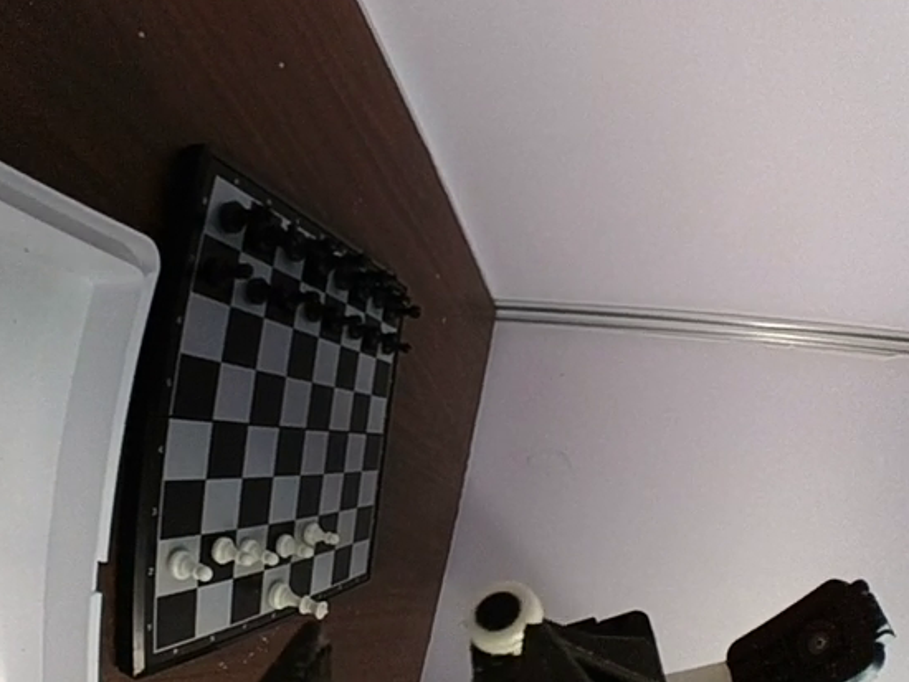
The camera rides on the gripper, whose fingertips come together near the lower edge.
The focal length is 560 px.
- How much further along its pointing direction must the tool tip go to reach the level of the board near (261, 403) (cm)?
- 22.5 cm.
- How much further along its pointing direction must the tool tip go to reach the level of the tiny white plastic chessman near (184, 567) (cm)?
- 12.9 cm.
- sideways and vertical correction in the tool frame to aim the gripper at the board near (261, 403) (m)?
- Left: 0.101 m, down: 0.072 m.
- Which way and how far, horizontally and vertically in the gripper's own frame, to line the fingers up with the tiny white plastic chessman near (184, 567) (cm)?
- Left: 12.8 cm, down: 11.9 cm.
